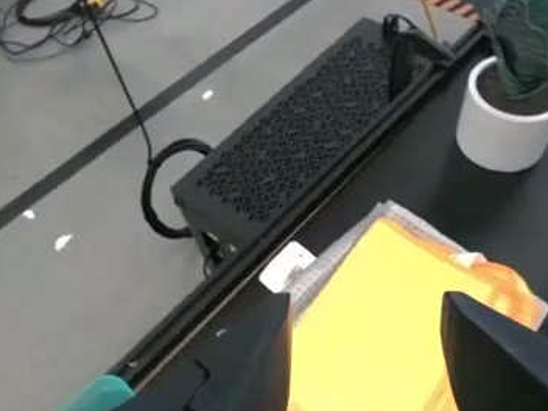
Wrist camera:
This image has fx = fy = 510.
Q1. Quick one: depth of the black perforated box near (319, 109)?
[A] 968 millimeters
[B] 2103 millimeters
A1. [A]

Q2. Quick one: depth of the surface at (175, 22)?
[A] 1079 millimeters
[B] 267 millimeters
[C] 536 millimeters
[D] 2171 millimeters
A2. [D]

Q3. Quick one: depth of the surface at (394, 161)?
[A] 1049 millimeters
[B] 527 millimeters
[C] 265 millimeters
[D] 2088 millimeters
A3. [B]

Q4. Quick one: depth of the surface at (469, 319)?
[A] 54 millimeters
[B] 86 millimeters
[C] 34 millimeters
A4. [B]

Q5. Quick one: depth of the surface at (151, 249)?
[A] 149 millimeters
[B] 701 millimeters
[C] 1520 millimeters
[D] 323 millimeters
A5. [C]

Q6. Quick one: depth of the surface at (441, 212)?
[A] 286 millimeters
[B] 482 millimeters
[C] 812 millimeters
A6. [B]

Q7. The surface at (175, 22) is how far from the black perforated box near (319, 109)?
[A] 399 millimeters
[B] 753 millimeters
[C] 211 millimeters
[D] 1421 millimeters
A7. [D]

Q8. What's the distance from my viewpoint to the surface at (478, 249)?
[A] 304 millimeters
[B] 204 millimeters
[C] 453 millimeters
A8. [C]

